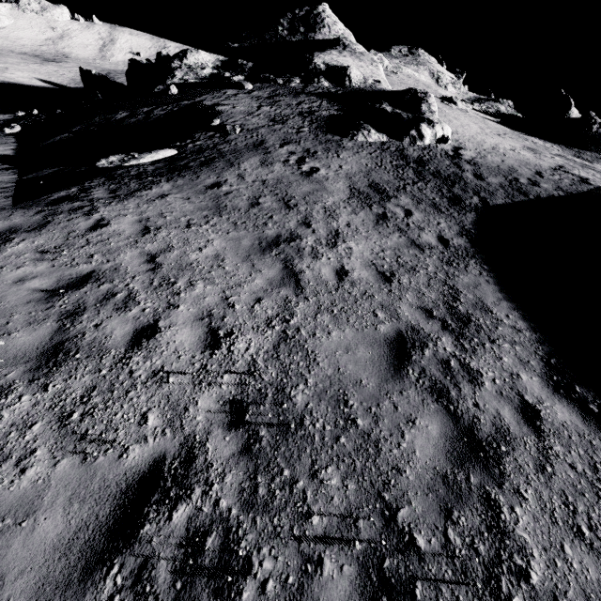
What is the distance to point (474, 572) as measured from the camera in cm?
285

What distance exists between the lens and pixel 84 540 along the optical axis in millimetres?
2783

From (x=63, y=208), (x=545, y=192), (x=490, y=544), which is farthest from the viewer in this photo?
(x=545, y=192)

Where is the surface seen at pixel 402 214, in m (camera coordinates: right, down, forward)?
(3.42, -2.89, 10.09)

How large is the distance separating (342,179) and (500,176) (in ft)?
27.7

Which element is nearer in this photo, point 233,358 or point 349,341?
point 233,358

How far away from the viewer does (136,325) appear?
481 centimetres

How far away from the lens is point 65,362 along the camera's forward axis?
4.11 metres

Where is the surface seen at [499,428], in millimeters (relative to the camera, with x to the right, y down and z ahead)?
(2688, 1735, 4066)

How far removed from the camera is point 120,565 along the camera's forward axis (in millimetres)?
2697

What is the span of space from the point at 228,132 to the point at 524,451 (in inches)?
646

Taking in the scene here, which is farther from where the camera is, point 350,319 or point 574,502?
point 350,319

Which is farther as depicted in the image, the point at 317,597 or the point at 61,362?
the point at 61,362

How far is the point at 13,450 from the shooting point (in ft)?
10.6

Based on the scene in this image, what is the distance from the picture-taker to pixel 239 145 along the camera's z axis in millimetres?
13930

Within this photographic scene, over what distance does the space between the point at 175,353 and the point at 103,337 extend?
1119 mm

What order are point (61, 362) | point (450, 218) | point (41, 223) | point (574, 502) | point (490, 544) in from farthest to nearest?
1. point (450, 218)
2. point (41, 223)
3. point (61, 362)
4. point (574, 502)
5. point (490, 544)

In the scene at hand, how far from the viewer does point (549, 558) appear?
2.97 meters

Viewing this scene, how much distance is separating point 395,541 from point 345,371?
6.83ft

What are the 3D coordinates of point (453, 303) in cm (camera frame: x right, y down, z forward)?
(324, 7, 638)

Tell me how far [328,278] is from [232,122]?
1415 cm

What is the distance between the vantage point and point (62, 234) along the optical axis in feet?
21.8

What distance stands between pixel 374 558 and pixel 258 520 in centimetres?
117
